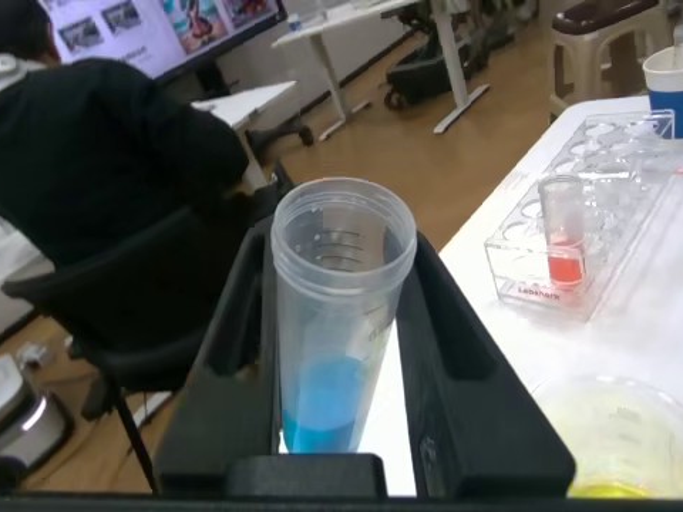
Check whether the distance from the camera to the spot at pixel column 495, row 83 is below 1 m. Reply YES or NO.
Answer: NO
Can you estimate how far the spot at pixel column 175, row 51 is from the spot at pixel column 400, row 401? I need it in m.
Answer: 2.82 m
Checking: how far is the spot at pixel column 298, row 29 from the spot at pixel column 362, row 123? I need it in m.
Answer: 0.72 m
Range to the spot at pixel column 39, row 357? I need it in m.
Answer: 2.08 m
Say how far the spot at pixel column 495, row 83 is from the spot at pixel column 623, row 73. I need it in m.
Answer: 1.01 m
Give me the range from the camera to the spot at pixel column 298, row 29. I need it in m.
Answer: 2.85 m
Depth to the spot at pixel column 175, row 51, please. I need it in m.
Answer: 2.66 m
